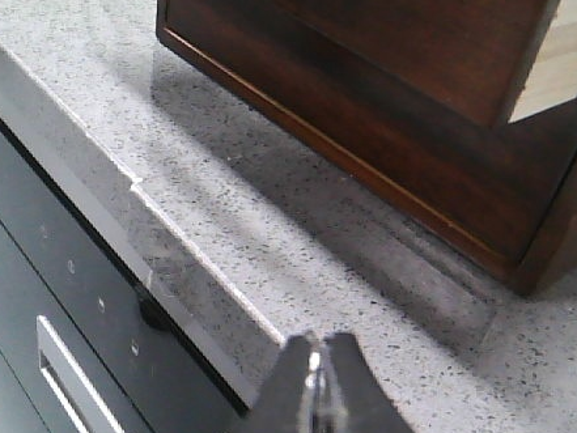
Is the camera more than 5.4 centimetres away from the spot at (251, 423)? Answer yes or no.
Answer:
yes
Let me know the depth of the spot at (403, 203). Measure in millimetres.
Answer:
approx. 363 millimetres
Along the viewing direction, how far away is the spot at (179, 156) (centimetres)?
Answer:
approx. 37.9 centimetres
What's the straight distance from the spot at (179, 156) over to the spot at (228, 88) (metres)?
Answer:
approx. 0.097 metres
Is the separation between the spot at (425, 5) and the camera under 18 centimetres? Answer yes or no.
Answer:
no
